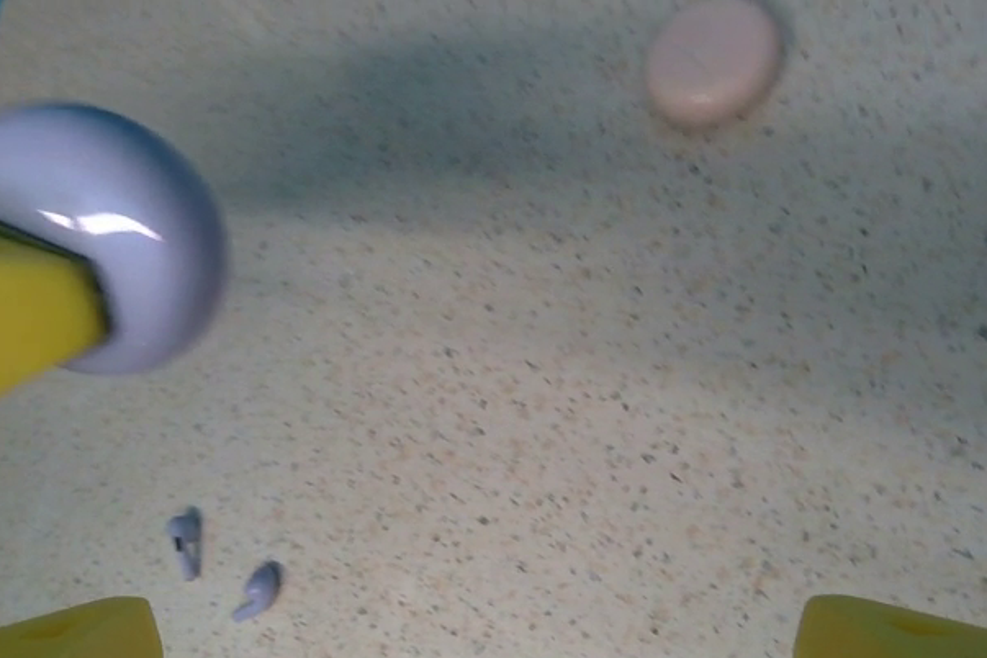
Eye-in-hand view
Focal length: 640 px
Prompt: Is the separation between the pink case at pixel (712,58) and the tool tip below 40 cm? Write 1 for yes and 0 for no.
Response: 1

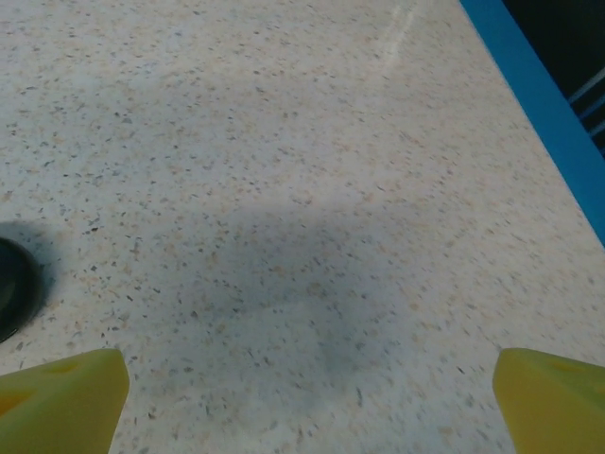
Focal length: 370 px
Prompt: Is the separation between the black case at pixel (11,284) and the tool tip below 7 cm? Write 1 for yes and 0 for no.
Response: 0

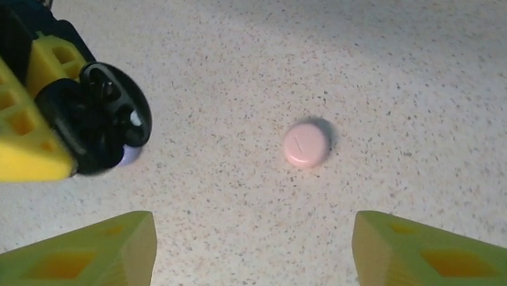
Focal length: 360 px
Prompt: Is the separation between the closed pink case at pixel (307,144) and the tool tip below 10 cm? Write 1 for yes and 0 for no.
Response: 0

